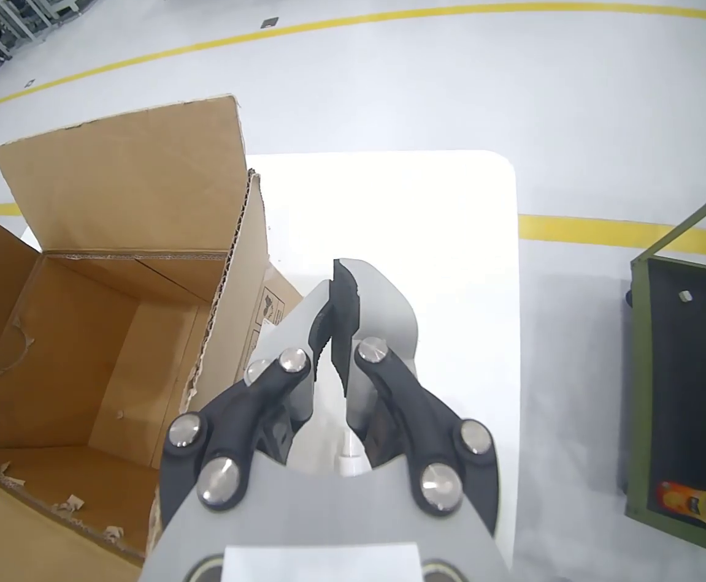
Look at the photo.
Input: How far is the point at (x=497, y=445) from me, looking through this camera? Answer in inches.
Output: ~12.1 inches
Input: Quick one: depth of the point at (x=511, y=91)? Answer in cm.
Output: ~129.4 centimeters
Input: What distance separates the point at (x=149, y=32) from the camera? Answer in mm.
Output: ~2201 millimeters
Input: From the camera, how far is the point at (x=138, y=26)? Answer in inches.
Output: ~90.5 inches
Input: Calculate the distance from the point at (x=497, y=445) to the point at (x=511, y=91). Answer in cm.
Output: ~156.2 centimeters
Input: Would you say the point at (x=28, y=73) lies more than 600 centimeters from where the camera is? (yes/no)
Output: no
